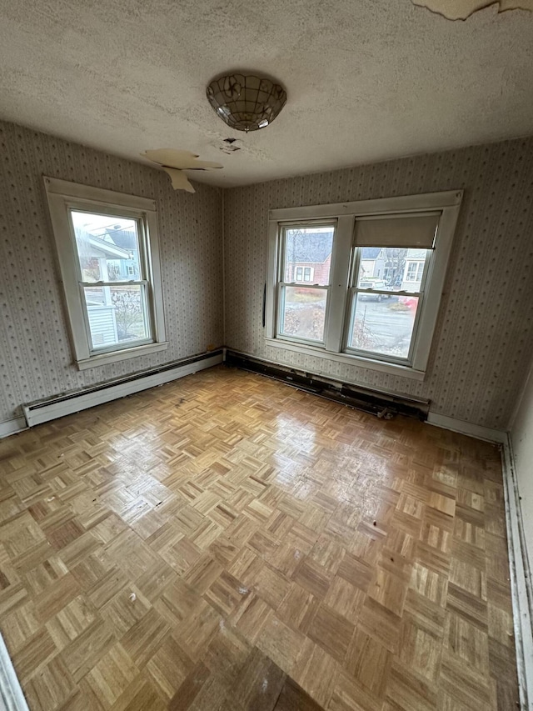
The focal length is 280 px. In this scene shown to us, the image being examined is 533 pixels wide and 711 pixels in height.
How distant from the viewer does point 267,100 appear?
1.44 m

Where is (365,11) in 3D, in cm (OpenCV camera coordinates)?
(35, -123, 101)

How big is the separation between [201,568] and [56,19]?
93.7 inches

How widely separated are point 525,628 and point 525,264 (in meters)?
2.18

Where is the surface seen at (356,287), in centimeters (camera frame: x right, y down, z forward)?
(93, -69, 289)

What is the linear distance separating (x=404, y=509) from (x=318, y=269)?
7.78ft

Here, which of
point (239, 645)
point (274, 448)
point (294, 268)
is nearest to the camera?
point (239, 645)

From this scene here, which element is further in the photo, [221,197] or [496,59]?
[221,197]

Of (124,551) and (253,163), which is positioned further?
(253,163)

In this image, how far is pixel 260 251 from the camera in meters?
3.46

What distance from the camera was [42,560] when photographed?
1.38 metres

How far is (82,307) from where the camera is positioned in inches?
102

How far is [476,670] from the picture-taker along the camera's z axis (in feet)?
3.40

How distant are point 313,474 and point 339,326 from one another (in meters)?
1.62

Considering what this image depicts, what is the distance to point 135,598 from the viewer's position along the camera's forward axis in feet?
4.06

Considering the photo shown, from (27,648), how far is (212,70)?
8.40ft

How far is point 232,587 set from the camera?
1.29 metres

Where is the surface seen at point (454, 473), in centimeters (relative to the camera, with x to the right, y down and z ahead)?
(136, 86, 204)

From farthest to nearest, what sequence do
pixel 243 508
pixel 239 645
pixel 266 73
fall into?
pixel 243 508 > pixel 266 73 > pixel 239 645

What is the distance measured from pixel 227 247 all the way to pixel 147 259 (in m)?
1.12

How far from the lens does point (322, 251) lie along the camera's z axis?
120 inches

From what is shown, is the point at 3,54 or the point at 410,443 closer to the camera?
the point at 3,54

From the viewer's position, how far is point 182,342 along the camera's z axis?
3.62 meters
